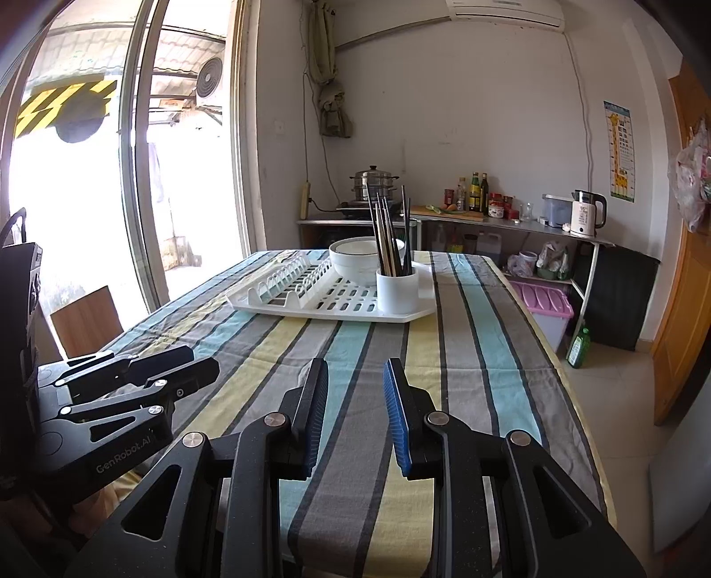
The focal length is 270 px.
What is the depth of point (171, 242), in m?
3.206
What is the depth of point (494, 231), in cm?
151.5
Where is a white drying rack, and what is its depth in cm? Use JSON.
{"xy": [317, 294], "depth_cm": 52.0}
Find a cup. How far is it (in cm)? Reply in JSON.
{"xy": [398, 294], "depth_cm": 40.8}
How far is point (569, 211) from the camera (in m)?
1.129
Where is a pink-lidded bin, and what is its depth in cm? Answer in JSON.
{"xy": [549, 306], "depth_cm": 119.3}
